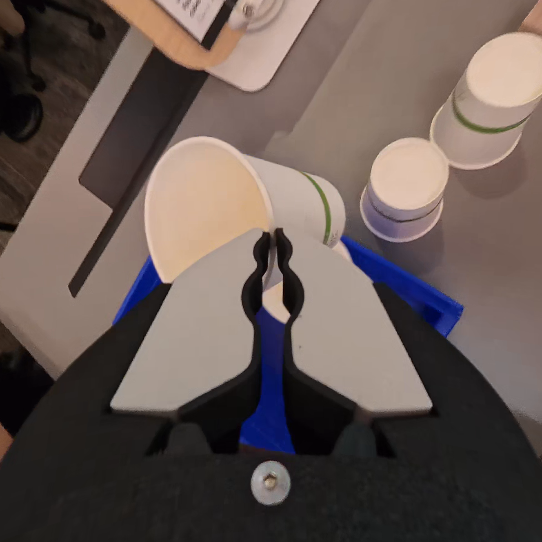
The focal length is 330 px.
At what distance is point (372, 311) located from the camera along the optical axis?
0.281ft

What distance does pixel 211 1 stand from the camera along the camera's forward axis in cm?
29.5

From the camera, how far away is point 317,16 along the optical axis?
419 millimetres

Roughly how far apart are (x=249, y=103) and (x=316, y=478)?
0.476 meters

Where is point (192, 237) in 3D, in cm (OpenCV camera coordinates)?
(-4.2, -1.9, 17.6)

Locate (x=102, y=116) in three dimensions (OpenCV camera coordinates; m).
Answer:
(-0.273, -0.252, 0.524)

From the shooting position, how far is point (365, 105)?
0.396 meters

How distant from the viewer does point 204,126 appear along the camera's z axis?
18.32 inches

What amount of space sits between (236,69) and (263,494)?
511mm

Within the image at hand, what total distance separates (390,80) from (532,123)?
16.1 centimetres

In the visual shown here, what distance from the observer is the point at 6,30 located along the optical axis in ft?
3.763

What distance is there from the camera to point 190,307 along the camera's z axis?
0.288 feet

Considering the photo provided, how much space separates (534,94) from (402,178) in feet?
0.379

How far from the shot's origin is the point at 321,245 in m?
0.112

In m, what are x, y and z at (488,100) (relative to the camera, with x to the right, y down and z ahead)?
(0.178, -0.141, 0.259)

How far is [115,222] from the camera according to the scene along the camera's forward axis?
50.5 cm
